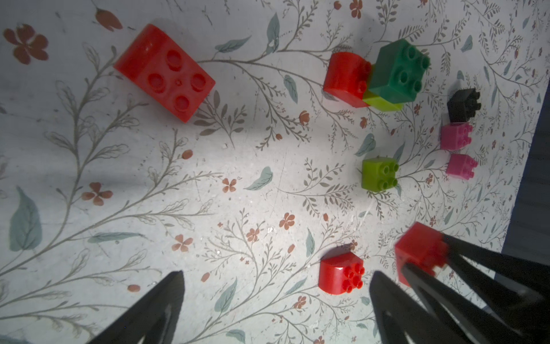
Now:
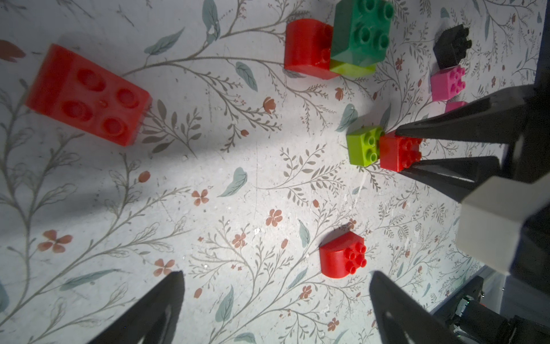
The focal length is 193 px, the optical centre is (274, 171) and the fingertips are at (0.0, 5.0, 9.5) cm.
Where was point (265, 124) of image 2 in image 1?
[298, 134]
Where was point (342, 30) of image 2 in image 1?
[384, 69]
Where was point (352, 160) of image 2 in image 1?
[364, 185]
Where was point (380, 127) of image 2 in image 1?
[394, 161]
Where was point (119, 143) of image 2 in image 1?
[182, 119]
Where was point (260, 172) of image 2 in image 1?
[284, 176]
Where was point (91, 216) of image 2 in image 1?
[133, 178]
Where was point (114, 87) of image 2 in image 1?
[191, 70]
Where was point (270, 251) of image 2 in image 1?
[277, 253]
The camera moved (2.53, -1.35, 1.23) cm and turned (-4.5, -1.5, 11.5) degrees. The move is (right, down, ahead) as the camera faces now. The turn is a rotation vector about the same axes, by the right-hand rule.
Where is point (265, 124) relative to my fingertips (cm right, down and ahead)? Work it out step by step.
In image 1: (298, 134)
Lens distortion: small
Corrected for the turn = (298, 134) rotated by (4.5, 1.5, -11.5) degrees = (294, 113)
Parallax in x = 294 - 265 = 29 px
Pixels from centre = 294 - 274 = 20 px
Depth = (focal length × move right - pixels from centre × move ahead) / parallax = (193 × 2.53 - 20 × 1.23) / 29 = (488.29 - 24.6) / 29 = 463.69 / 29 = 16.0 cm
Right of the camera ≈ -0.7 cm
Down from the camera ≈ -3.6 cm
From the fingertips = (right, down, depth) - fingertips = (-0.7, -3.6, 16.0) - (0.0, 5.0, 9.5) = (-0.7, -8.6, 6.5) cm
Between the fingers? no
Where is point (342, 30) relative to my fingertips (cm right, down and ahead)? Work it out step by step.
In image 1: (384, 69)
Lens distortion: small
Corrected for the turn = (384, 69) rotated by (4.5, 1.5, -11.5) degrees = (371, 25)
Parallax in x = 371 - 342 = 29 px
Pixels from centre = 371 - 274 = 97 px
Depth = (focal length × move right - pixels from centre × move ahead) / parallax = (193 × 2.53 - 97 × 1.23) / 29 = (488.29 - 119.31) / 29 = 368.98 / 29 = 12.7 cm
Right of the camera ≈ 4.5 cm
Down from the camera ≈ -8.7 cm
From the fingertips = (right, down, depth) - fingertips = (4.5, -8.7, 12.7) - (0.0, 5.0, 9.5) = (4.5, -13.7, 3.2) cm
Between the fingers? no
